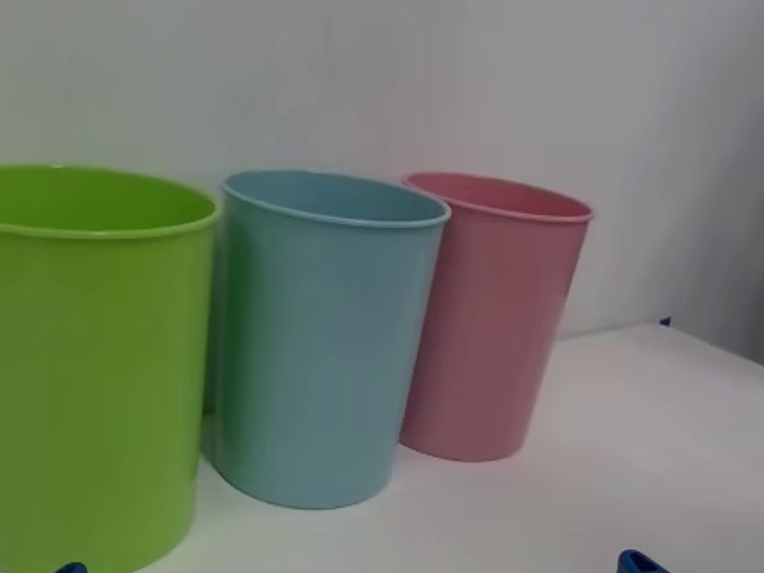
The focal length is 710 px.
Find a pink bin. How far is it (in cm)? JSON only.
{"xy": [490, 313], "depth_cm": 57.0}
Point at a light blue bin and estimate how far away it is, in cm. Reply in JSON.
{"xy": [316, 338], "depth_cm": 47.4}
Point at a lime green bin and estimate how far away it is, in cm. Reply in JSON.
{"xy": [65, 356], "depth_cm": 37.6}
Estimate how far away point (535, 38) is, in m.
0.701
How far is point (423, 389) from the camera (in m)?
0.613
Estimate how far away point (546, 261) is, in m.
0.558
